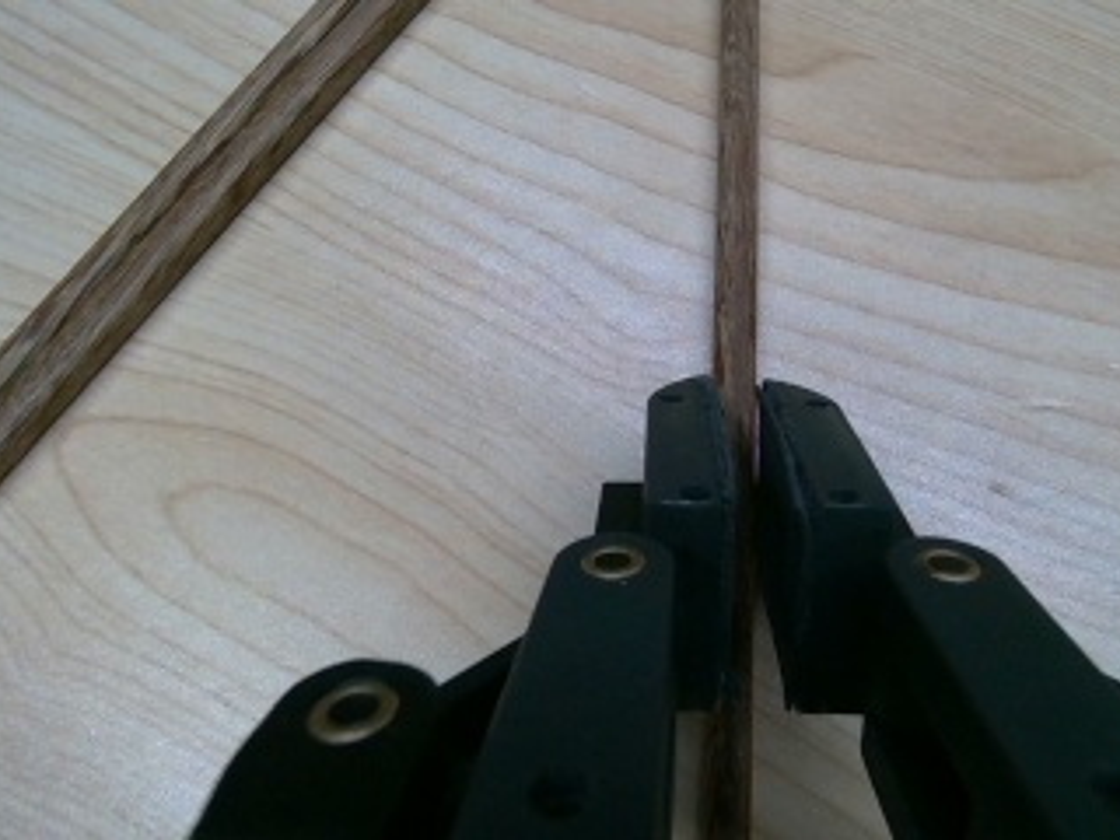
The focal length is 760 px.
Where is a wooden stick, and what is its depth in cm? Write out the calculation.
Location: (61, 348)
Opposite edges: (119, 222), (179, 276)
Apparent size = √((179 − 119)² + (276 − 222)²) = 81 px
Real size ≈ 1.3 cm
Depth = focal length × real size ÷ apparent size = 760 × 1.3 ÷ 81 = 12.2 cm
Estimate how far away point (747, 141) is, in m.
0.14
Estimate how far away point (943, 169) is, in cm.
13.6
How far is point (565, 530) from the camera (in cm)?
11.1
